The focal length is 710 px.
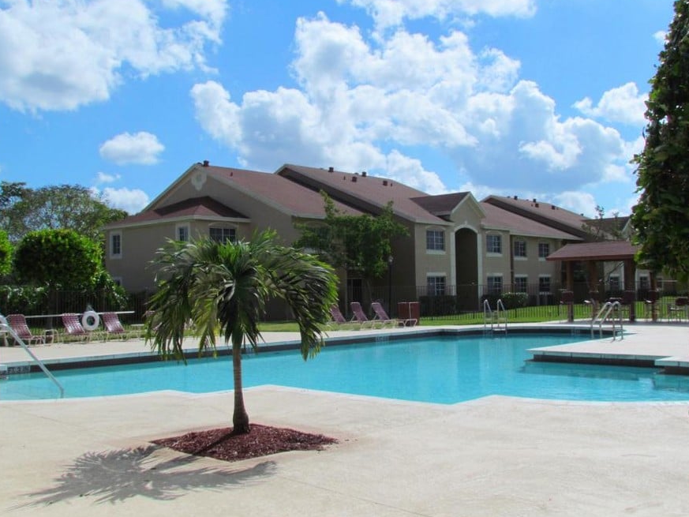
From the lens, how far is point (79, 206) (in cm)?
4649

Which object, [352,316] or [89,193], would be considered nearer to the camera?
[352,316]

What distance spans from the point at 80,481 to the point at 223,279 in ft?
7.52

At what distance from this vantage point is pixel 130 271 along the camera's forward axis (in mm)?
36050

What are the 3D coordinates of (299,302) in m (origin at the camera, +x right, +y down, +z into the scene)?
(-0.48, 0.47, 7.53)

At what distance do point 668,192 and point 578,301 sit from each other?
4429 centimetres

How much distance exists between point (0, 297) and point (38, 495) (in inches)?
1004

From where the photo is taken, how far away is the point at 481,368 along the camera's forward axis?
17047 millimetres

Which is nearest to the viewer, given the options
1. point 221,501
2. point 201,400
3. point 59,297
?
point 221,501

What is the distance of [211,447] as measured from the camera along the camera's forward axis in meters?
7.06

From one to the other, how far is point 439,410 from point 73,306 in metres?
23.9

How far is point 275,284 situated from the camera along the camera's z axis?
7430mm

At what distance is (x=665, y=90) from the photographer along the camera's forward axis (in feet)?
15.1

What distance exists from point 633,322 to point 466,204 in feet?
45.4

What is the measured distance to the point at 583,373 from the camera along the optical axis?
49.3 feet

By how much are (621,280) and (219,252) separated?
51.9m

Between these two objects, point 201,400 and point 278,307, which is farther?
point 278,307

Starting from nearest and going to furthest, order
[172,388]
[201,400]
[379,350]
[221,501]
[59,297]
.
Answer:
[221,501]
[201,400]
[172,388]
[379,350]
[59,297]

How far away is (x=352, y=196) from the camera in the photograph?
37.6 meters

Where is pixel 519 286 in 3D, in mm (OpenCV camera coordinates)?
(10983, 1732, 44548)

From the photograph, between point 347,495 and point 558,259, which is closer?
point 347,495

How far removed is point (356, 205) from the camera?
3730cm

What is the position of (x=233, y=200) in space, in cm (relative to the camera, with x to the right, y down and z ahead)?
(-547, -287, 3468)
